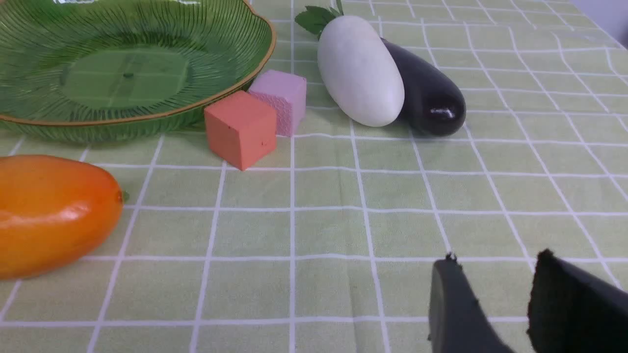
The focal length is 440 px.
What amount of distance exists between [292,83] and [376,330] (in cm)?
19.3

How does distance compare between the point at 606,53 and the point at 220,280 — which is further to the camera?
the point at 606,53

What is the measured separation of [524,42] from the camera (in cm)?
49.4

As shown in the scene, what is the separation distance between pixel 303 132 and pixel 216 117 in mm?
78

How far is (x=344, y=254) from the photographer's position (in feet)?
0.88

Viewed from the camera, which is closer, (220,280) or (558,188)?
(220,280)

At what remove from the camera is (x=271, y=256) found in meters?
0.26

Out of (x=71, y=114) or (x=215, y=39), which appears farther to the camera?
(x=215, y=39)

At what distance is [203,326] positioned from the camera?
22.8cm

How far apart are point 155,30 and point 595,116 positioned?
42.0 cm

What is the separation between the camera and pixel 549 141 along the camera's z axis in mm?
368

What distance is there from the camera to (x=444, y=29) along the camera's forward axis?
50.4 centimetres

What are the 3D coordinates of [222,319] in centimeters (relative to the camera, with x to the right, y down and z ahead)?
(-5.2, 7.0, 23.1)

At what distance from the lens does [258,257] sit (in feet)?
0.85

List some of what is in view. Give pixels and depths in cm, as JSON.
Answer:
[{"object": "mango", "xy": [49, 215], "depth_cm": 21.5}]

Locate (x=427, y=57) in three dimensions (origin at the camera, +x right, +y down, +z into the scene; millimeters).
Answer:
(107, -130, 457)

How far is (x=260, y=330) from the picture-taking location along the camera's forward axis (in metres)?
0.23

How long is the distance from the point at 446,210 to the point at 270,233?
120mm
